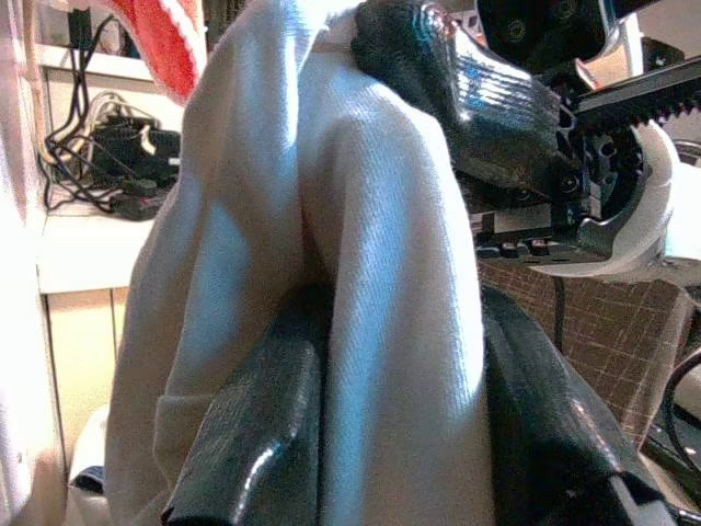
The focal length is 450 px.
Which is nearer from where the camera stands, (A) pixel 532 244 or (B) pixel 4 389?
(A) pixel 532 244

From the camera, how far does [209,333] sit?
8.8 centimetres

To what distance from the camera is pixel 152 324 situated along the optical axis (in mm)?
96

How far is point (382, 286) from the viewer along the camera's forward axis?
0.065 metres

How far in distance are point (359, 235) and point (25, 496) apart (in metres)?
0.316

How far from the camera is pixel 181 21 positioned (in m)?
0.292

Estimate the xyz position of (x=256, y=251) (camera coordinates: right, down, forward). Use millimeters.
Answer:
(-18, -2, 83)

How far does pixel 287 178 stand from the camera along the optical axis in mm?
75

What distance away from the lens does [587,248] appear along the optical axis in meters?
0.111

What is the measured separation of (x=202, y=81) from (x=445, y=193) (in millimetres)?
49

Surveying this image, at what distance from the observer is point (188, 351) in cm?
8.8

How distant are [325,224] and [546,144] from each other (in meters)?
0.046

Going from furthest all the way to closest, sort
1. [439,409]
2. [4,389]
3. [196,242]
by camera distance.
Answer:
[4,389] → [196,242] → [439,409]

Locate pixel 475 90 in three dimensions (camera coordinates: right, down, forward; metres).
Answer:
(0.020, -0.029, 0.074)

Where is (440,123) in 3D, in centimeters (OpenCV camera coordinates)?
(1.4, -2.3, 7.4)

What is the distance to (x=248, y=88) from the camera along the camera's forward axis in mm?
73

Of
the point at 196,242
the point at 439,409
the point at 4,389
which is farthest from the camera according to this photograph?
the point at 4,389

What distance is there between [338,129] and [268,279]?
0.105 feet

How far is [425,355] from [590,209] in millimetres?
70

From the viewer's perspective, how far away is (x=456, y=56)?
0.074m

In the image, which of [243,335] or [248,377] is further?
[243,335]

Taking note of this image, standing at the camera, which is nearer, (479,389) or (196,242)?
(479,389)
